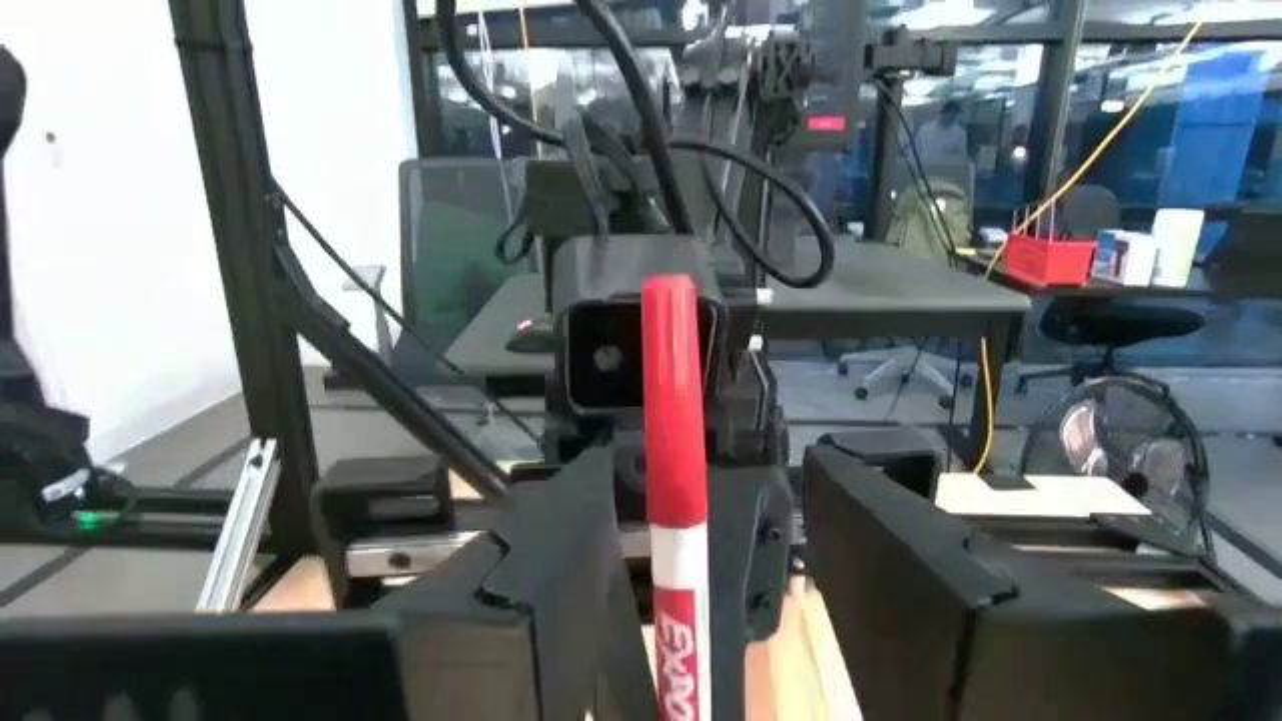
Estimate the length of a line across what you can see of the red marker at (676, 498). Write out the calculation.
Physical span ≈ 1.1 cm
Endpoints: (647, 500), (705, 497)
Span in the image = √((705 - 647)² + (500 - 497)²) = 58 px
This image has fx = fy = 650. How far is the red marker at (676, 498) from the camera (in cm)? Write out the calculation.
Distance from the camera = focal length · physical span / span in the image = 650 · 1.1 / 58 = 12.3 cm
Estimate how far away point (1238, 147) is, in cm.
335.1
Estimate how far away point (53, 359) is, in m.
2.31
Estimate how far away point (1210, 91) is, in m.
3.33
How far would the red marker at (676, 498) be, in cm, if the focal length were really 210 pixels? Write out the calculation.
Distance from the camera = focal length · physical span / span in the image = 210 · 1.1 / 58 = 4.0 cm
